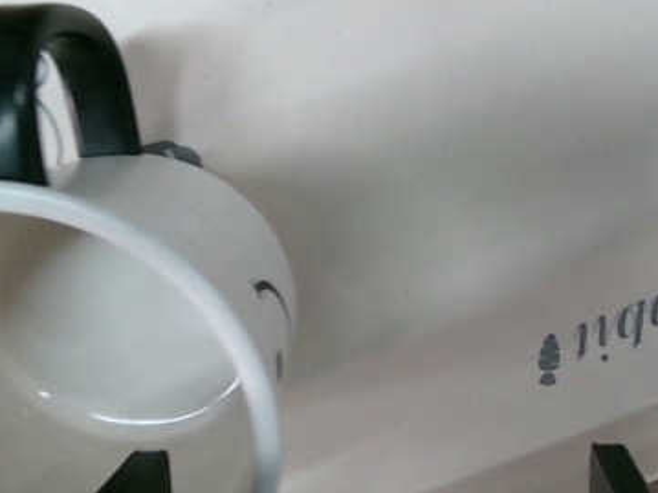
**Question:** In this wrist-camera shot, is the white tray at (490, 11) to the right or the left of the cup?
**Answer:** right

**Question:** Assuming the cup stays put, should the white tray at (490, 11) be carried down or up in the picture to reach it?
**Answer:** down

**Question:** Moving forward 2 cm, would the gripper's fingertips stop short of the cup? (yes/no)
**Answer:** yes

